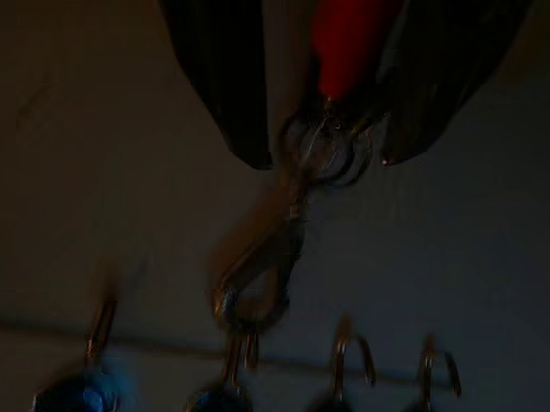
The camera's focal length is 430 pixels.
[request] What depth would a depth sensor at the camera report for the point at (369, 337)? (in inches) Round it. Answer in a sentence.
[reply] It's about 6 inches away.
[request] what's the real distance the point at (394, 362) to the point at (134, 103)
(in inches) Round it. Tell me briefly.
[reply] About 5 inches apart.
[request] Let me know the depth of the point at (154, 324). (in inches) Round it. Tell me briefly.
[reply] Around 5 inches.
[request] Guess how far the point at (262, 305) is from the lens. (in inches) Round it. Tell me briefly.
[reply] Close to 5 inches.
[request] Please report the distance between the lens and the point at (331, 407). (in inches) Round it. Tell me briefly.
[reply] About 5 inches.
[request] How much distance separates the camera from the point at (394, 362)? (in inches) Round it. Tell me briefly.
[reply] 6 inches, roughly.
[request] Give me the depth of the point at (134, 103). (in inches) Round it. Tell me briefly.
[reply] 4 inches.
